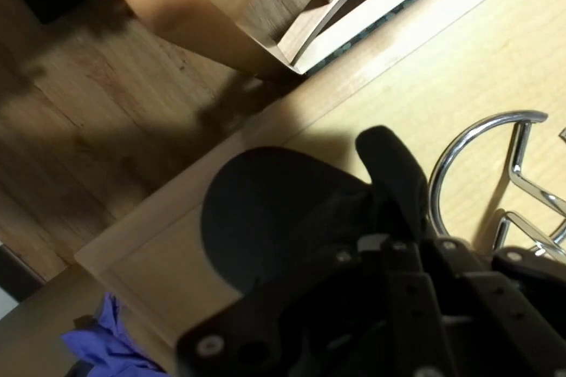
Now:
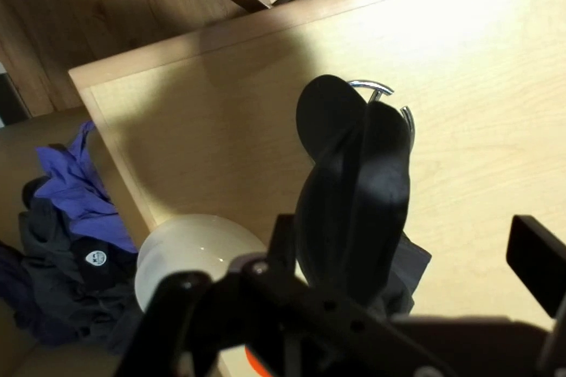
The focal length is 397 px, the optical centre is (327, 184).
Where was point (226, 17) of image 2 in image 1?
[215, 100]
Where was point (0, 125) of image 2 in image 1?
[13, 305]
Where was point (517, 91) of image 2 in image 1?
out of view
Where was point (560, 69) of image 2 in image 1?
out of view
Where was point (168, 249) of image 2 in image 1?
out of view
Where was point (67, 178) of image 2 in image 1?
[111, 361]
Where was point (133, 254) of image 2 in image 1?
out of view
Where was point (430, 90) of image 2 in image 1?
out of view
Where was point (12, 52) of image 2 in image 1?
[2, 220]
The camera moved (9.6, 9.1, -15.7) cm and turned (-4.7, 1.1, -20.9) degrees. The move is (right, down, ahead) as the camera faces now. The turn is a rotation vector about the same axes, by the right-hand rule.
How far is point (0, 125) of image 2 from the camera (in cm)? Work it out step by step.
In image 1: (13, 305)
Lens distortion: small
With the camera's turn undone = (13, 305) rotated by (4.7, -1.1, 20.9) degrees = (-13, 152)
Parallax in y = 152 − 125 = 27 px
Pixels from centre = 152 − 184 = -32 px
Depth = (focal length × move down − pixels from centre × move ahead) / parallax = (397 × 9.1 − (-32) × (-15.7)) / 27 = (3612.7 − 502.4) / 27 = 3110.3 / 27 = 115.2 cm
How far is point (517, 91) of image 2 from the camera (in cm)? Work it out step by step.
In image 1: out of view, so can't triangulate
Depth by eye ≈ 45.6 cm
